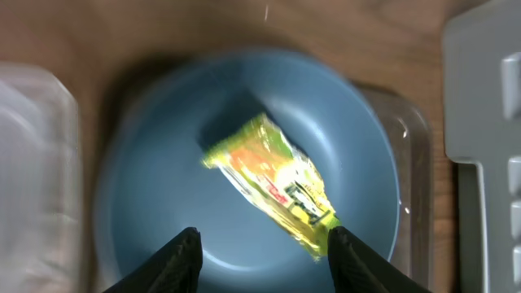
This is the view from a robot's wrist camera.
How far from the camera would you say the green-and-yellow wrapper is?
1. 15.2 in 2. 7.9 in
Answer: 2. 7.9 in
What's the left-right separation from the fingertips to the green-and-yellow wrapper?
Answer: 0.2 in to the right
